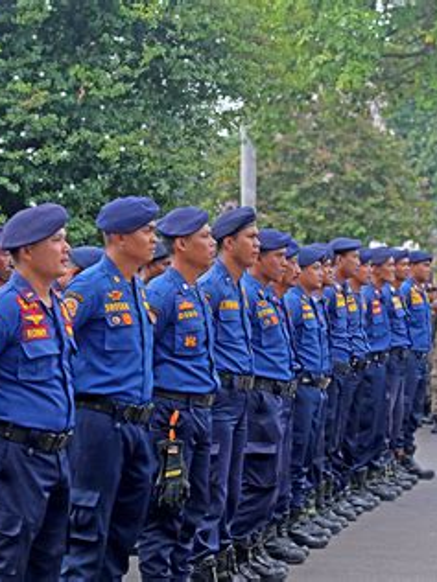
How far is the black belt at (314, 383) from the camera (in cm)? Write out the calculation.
Endpoints: (297, 380), (330, 383)
Real span: about 21.7 cm
Apparent span = sqrt((330 - 297)^2 + (383 - 380)^2) = 33 px
Focal length: about 1840 px
Depth = focal length * real span / apparent span = 1840 * 21.7 / 33 = 1209.9 cm
